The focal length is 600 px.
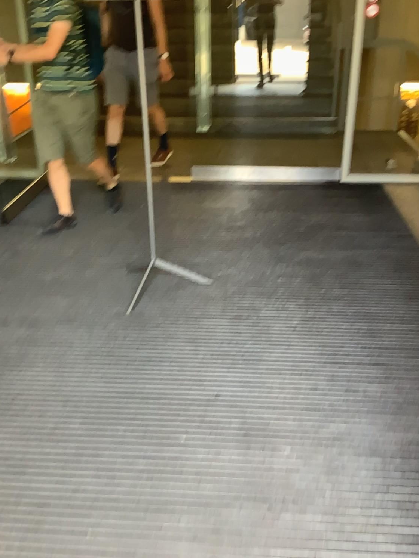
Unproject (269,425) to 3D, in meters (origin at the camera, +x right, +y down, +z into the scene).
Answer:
(0.22, 0.53, 2.18)

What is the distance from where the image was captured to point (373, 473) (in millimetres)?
1962

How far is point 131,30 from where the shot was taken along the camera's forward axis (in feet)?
15.4

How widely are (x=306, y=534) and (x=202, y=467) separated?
1.35ft

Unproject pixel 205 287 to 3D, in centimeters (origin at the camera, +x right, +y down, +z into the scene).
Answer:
(-2, 5, 317)

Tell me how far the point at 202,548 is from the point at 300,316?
4.57ft

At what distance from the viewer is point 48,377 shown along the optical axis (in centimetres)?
247

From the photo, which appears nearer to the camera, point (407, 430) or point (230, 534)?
point (230, 534)

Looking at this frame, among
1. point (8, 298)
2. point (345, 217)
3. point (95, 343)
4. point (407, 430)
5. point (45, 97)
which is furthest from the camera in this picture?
point (345, 217)

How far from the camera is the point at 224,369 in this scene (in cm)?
251

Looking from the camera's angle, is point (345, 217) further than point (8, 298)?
Yes

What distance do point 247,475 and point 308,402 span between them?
45 cm

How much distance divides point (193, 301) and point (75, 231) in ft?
4.12

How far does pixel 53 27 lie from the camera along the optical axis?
3683mm

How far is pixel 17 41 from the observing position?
3.80m

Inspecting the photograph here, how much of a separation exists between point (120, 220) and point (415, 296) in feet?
6.59

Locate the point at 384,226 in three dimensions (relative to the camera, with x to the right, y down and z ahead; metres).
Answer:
(1.15, -0.35, 3.94)

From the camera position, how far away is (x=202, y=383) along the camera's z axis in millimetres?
2422

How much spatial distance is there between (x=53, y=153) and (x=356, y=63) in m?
2.42

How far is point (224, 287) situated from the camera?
3169mm

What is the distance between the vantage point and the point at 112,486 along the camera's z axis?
193 centimetres

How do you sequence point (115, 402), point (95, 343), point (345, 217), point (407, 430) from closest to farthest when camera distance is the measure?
1. point (407, 430)
2. point (115, 402)
3. point (95, 343)
4. point (345, 217)
